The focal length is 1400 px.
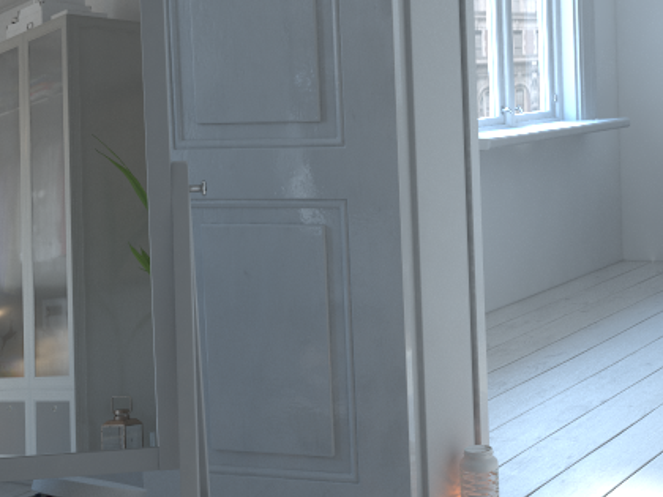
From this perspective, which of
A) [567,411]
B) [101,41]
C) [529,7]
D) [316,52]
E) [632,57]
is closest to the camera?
[101,41]

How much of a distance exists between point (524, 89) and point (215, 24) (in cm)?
333

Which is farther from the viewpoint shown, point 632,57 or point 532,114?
point 632,57

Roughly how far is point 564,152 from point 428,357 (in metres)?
3.49

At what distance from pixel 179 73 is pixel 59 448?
0.98 metres

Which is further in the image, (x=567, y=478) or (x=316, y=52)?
(x=567, y=478)

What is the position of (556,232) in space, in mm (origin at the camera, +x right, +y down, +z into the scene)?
(1033, -70, 6386)

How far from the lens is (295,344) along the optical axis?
10.3 feet

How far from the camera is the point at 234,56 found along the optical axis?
122 inches

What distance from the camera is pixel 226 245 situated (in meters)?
3.18

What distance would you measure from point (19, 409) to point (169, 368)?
0.87 feet

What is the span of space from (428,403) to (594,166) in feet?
12.6

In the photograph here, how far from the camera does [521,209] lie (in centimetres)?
607

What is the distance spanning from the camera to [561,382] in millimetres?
4535

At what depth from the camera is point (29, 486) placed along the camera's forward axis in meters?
3.78

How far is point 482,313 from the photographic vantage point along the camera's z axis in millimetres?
3325

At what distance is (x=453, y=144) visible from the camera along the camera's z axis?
10.4ft

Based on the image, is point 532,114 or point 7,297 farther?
point 532,114

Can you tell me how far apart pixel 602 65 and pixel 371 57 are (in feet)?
13.2

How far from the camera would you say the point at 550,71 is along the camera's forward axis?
21.0ft

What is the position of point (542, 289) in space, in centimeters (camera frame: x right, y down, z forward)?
(95, 19, 627)

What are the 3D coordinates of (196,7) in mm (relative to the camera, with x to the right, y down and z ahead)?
(-298, -536, 3128)

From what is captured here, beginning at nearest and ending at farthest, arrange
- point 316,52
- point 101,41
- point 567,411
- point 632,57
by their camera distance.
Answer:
point 101,41
point 316,52
point 567,411
point 632,57
